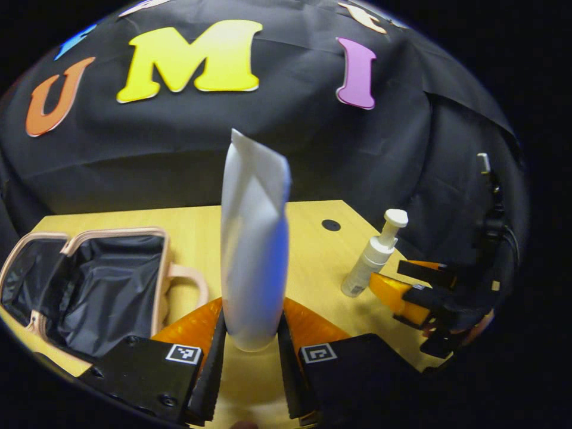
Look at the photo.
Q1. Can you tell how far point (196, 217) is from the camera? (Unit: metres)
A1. 0.440

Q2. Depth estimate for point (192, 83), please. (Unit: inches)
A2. 11.0

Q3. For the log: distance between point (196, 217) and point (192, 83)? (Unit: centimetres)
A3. 37.8

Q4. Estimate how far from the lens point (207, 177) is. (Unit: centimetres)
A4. 42.4

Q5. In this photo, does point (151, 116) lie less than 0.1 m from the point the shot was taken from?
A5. no

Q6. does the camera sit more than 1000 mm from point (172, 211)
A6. no

